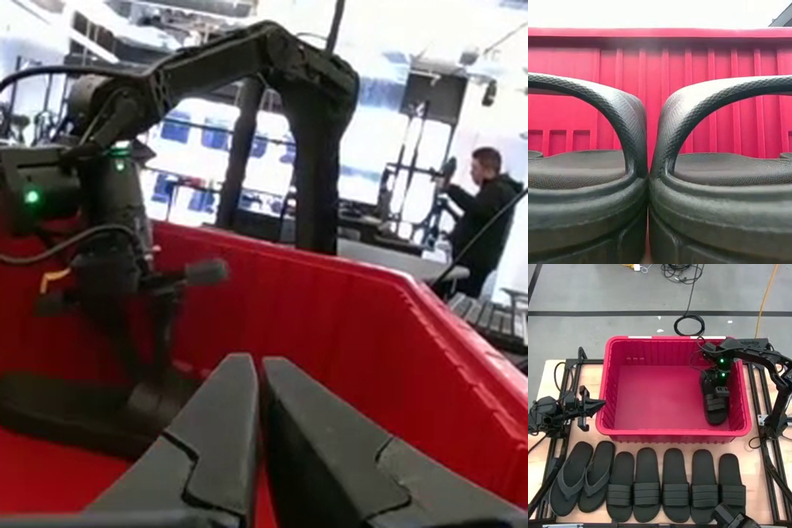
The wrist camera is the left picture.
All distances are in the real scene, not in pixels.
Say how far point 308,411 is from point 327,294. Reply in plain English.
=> Straight-line distance, point 308,411 to point 327,294: 50.5 cm.
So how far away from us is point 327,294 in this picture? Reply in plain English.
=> The z-distance from the camera to point 327,294 is 58.7 cm.
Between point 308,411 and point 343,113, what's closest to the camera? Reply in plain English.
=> Checking point 308,411 against point 343,113, the one with less depth is point 308,411.
